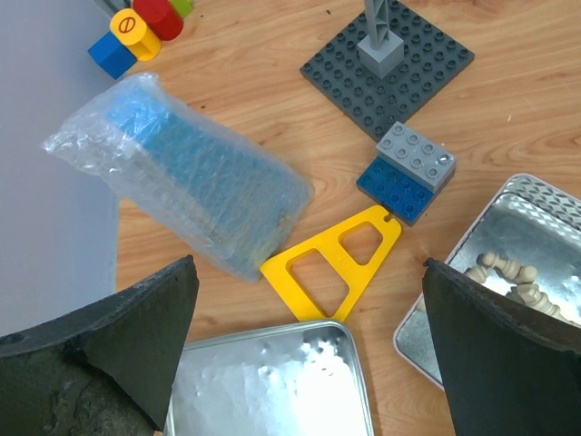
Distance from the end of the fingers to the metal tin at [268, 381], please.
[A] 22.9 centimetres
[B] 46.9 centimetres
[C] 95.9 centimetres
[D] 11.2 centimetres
[A]

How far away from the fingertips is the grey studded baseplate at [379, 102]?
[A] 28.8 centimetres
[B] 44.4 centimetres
[A]

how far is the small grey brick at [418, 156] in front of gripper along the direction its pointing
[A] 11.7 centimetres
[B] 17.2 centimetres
[B]

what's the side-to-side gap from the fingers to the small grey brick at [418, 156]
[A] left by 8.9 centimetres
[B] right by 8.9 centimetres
[B]

